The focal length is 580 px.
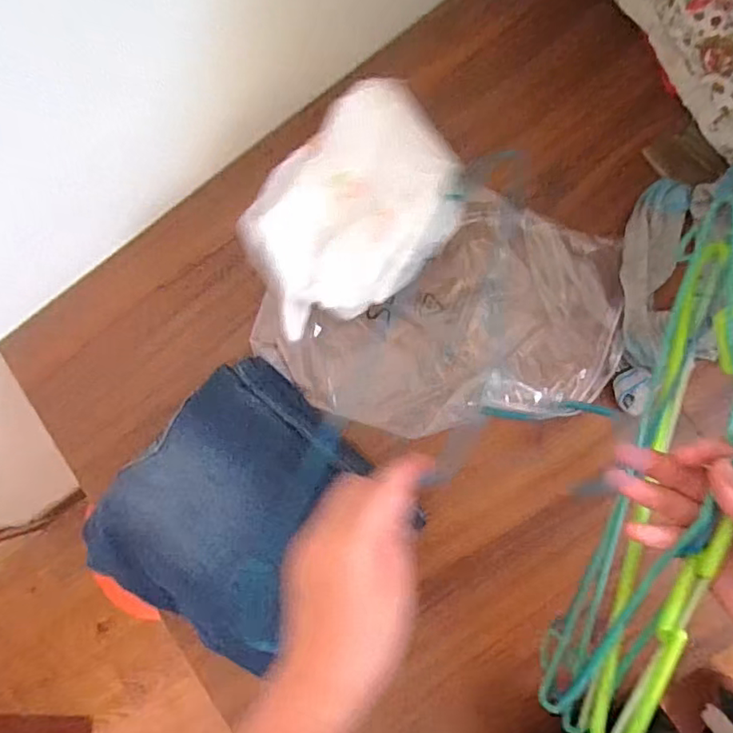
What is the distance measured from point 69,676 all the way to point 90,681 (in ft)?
0.194

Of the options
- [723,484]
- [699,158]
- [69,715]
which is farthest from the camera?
[69,715]

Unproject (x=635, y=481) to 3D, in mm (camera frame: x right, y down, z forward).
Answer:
(162, 70, 349)

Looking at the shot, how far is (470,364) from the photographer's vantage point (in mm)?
609

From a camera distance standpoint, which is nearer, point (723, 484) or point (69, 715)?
point (723, 484)

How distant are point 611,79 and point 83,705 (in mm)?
1694

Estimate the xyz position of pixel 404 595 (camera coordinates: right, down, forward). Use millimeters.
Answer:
(22, 131, 329)

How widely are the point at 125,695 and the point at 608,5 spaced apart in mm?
1677

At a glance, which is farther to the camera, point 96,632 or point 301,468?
point 96,632

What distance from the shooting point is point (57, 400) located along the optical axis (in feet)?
2.163

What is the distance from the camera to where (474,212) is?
0.611 metres

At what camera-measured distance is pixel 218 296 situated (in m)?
0.654

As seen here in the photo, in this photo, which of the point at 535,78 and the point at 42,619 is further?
the point at 42,619

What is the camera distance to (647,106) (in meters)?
0.591

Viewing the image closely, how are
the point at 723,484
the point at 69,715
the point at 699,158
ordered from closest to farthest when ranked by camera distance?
the point at 723,484 → the point at 699,158 → the point at 69,715

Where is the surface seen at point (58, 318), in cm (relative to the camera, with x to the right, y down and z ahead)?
(-35.3, -5.5, 67.7)

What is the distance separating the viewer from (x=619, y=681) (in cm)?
37.6

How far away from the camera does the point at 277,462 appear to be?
58.5 centimetres

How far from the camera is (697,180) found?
57.1 cm

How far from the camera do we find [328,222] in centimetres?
53.1

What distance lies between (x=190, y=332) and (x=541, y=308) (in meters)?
0.379

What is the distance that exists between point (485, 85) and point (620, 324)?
11.70 inches

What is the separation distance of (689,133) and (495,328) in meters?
0.267
